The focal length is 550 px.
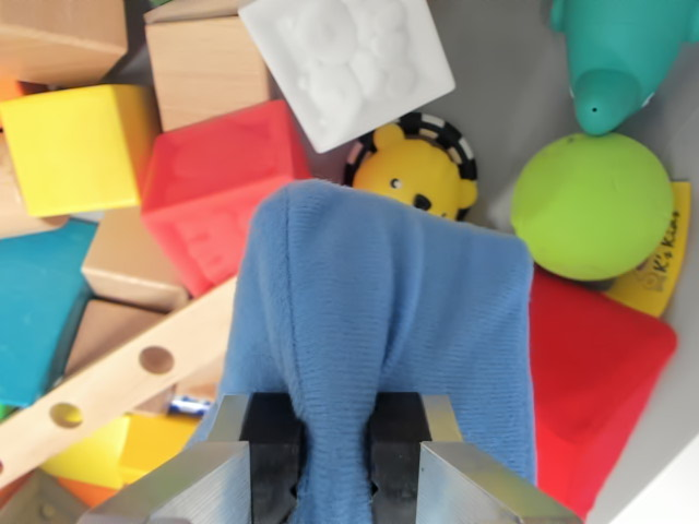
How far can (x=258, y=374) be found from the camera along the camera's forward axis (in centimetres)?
11.5

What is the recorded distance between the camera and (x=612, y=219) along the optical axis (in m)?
0.20

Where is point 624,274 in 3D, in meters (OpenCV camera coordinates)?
(0.114, 0.005, 0.239)

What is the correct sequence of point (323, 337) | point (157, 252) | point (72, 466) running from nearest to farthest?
point (323, 337) < point (157, 252) < point (72, 466)

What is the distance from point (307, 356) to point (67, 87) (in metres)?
0.19

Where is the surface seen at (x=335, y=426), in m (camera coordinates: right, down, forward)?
(-0.004, 0.031, 0.104)

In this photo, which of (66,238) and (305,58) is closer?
(305,58)

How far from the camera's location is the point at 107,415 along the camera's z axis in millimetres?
237

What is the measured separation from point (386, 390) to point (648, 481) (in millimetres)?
174

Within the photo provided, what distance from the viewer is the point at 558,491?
8.12 inches

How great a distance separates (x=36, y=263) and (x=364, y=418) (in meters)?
0.20

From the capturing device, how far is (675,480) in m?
0.31

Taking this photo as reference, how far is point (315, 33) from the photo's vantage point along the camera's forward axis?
181 millimetres

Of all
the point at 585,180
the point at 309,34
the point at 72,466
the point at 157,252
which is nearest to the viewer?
the point at 309,34

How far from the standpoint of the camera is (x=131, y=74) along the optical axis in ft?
0.81

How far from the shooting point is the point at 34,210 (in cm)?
21.6

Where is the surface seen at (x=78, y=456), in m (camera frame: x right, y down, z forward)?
(-0.139, 0.095, 0.275)

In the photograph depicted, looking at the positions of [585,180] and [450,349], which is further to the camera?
[585,180]

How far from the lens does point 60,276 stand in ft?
0.81

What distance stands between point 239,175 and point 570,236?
12.6 centimetres

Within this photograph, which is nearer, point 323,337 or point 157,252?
point 323,337

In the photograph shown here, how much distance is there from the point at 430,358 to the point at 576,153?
13.0cm

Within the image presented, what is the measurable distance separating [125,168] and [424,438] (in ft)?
0.55
